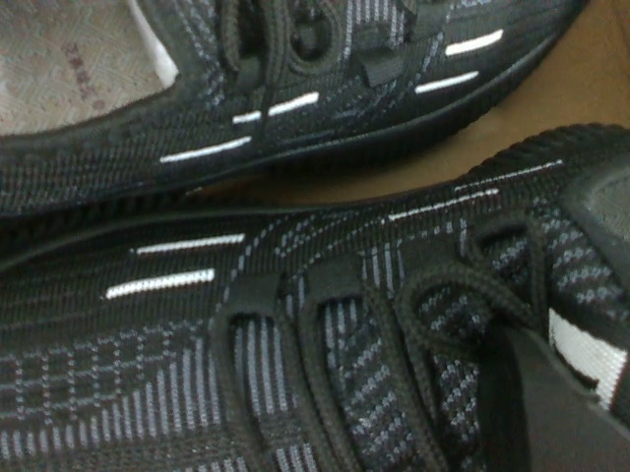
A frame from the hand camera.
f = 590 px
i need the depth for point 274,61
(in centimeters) 13.5 centimeters
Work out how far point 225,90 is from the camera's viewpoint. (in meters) 0.135 meters
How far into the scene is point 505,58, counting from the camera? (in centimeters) 19.0 centimeters
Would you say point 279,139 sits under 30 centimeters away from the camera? yes
